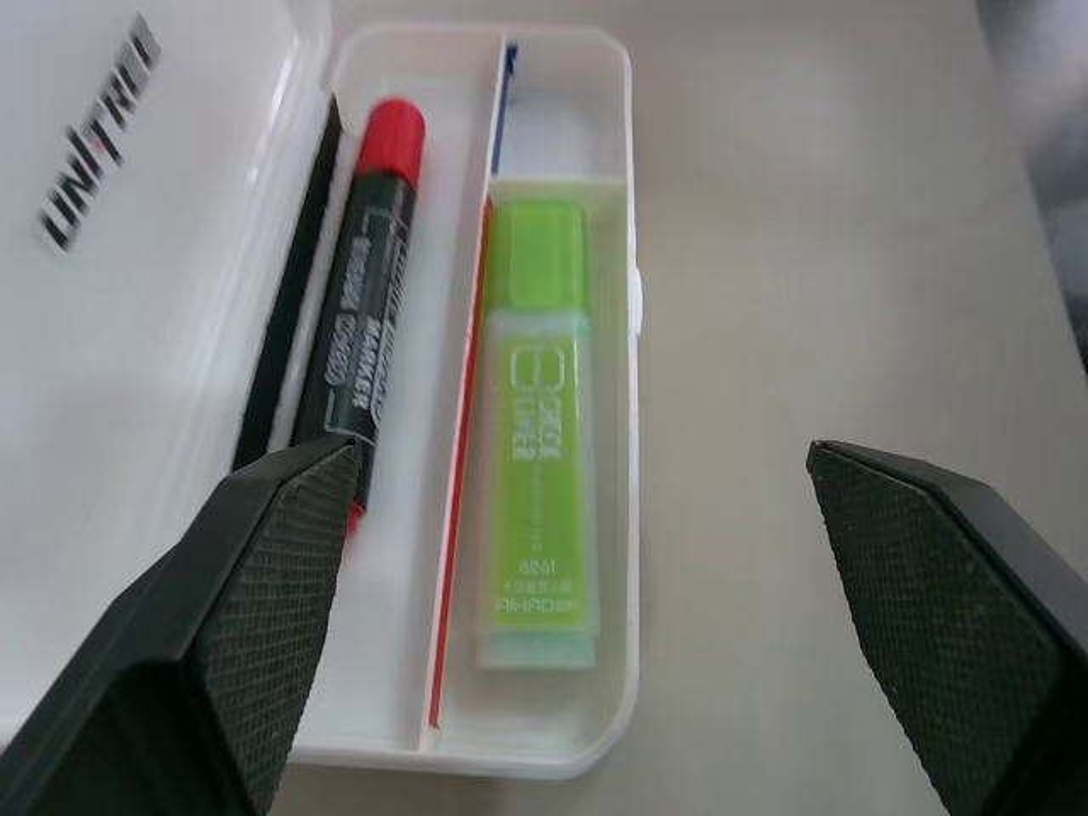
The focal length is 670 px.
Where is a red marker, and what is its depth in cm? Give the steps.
Location: (361, 306)
Edge pixels: (321, 307), (397, 320)
Size in pixels = √((397 - 321)² + (320 - 307)²) = 77 px
Actual size ≈ 1.7 cm
Distance from the camera = focal length × actual size / size in pixels = 670 × 1.7 / 77 = 14.8 cm
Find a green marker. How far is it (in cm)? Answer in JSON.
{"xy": [539, 500], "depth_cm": 14.2}
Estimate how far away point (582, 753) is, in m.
0.128
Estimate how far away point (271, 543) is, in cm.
6.8
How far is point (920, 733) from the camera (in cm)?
7.3
